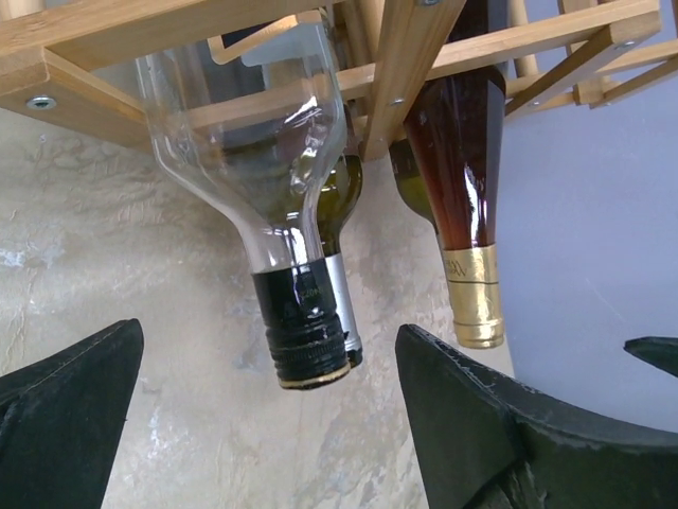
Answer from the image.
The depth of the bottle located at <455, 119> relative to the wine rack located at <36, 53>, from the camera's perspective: farther.
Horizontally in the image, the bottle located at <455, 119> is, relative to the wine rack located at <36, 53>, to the right.
